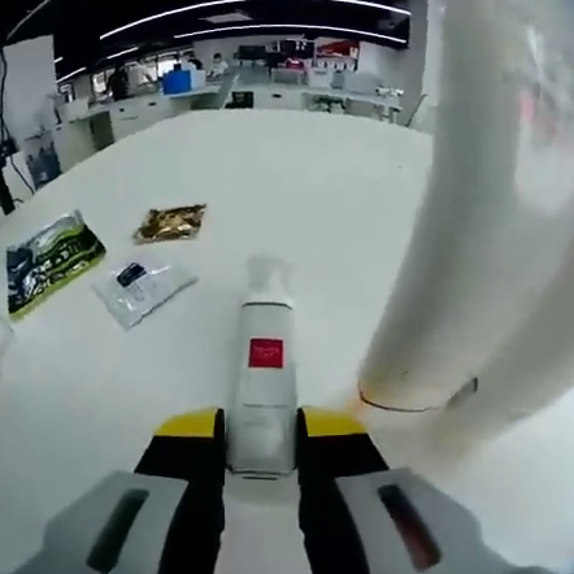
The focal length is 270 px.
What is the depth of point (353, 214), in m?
0.256
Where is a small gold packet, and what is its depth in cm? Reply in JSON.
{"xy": [175, 224], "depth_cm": 24.8}
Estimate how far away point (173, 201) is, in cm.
28.5
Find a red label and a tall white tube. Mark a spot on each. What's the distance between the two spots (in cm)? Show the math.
Red label: pixel (264, 351), depth ≈ 12.0 cm
Tall white tube: pixel (487, 269), depth ≈ 4.3 cm
Difference across the image ≈ 5.7 cm
Depth difference = 12.0 - 4.3 = 7.7 cm
Straight-line distance = sqrt(difference across the image^2 + depth difference^2) = sqrt(5.7^2 + 7.7^2) = 9.6 cm
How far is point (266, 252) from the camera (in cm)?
21.3
